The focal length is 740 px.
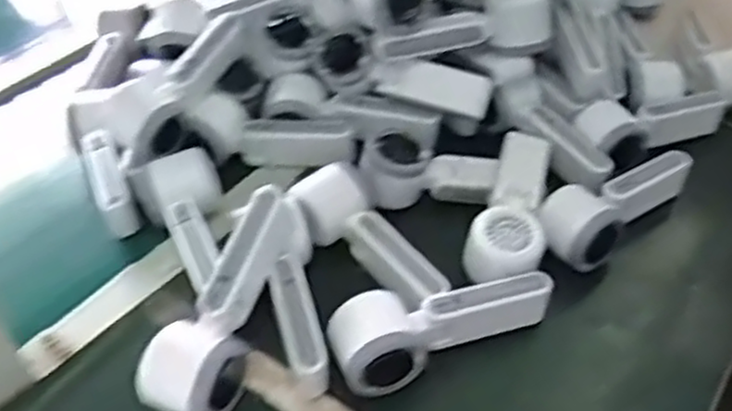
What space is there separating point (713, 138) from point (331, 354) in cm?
49.7

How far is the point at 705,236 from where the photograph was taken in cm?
81.9

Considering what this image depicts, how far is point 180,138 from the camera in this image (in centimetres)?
67.9

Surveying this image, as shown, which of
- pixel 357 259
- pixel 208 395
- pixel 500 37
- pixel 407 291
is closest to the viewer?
pixel 208 395

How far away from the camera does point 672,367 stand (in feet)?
1.802

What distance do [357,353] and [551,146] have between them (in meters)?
0.278

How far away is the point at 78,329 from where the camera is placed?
58.1cm

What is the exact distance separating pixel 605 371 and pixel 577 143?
21.6 cm

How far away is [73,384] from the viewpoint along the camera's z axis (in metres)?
0.541

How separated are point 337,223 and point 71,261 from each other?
0.233 m

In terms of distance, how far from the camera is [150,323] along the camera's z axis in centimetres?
58.3

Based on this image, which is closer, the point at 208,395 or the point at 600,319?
the point at 208,395

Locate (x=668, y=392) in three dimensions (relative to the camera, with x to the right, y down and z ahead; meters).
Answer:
(0.229, 0.142, 0.540)

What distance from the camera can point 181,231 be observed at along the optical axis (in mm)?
596

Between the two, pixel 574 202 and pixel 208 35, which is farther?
pixel 208 35

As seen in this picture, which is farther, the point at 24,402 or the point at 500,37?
the point at 500,37

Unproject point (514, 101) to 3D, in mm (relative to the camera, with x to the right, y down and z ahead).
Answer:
(143, -100, 700)

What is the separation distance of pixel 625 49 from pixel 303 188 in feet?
1.247

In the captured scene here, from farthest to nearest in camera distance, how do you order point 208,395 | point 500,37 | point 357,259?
point 500,37 > point 357,259 > point 208,395

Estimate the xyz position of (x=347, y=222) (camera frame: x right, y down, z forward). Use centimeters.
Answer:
(-1.4, 1.4, 60.0)

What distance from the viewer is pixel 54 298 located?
0.630 m

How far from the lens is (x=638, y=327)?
0.556 m

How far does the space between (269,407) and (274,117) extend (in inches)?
10.88
